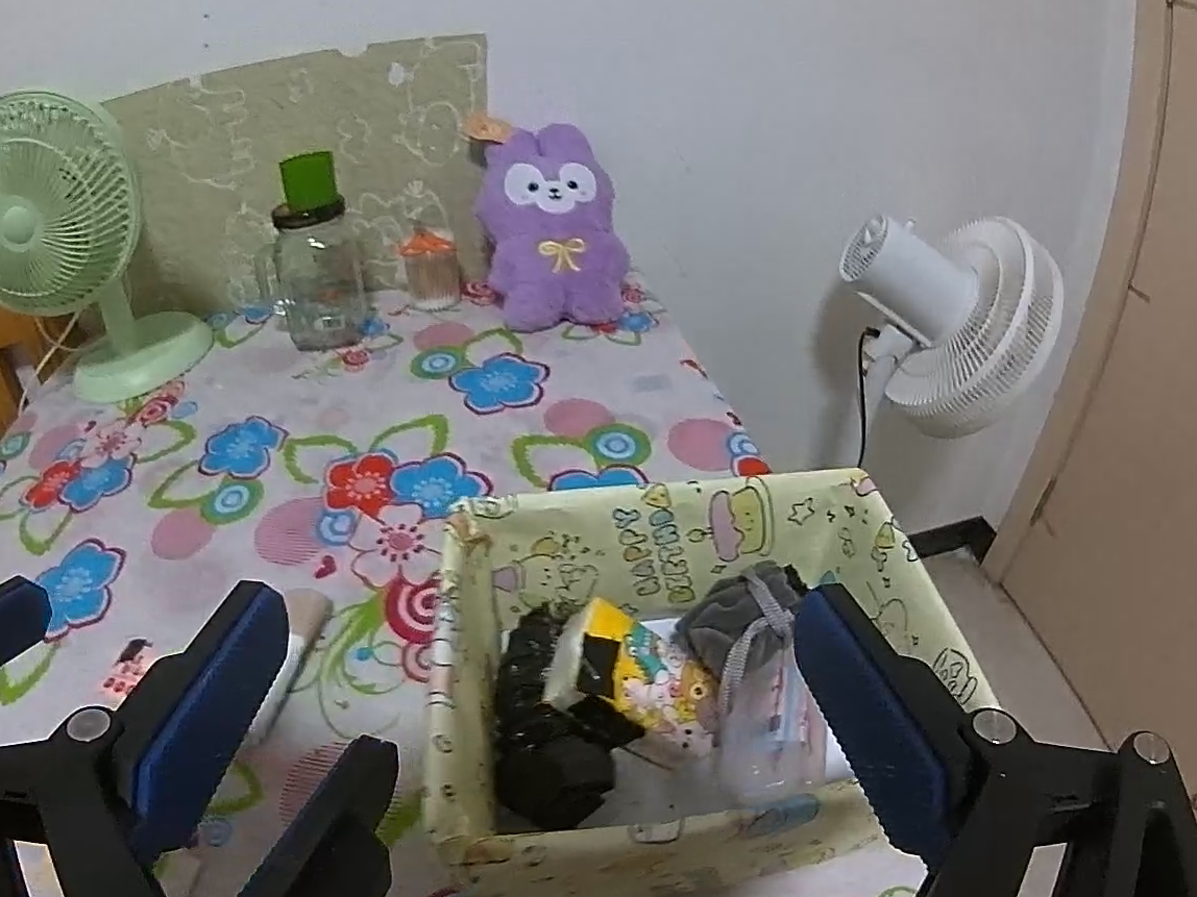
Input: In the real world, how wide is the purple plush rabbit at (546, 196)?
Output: 4.7 inches
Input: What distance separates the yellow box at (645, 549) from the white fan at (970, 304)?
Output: 22.9 inches
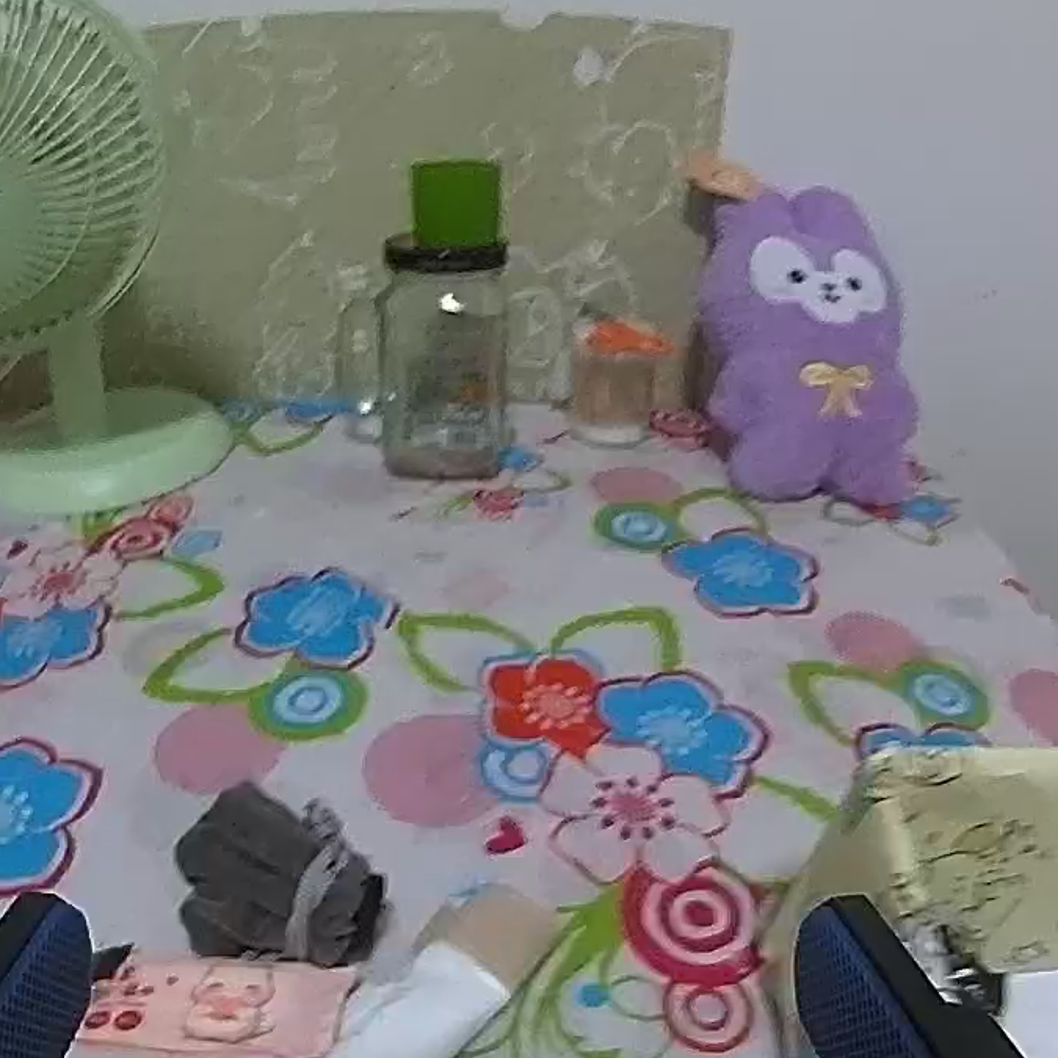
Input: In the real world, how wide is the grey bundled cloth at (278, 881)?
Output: 2.4 inches
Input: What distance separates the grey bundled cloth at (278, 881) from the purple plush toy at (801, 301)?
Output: 18.3 inches
